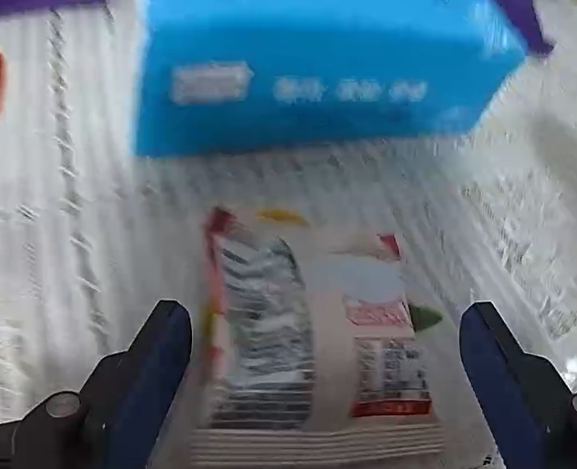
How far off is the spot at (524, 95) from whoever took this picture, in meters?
0.253 m
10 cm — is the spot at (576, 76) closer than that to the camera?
no
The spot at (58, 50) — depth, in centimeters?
16.5 cm
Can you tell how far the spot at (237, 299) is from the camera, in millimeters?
121 mm
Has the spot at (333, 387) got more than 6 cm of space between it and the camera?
yes
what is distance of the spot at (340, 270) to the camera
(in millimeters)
135 mm
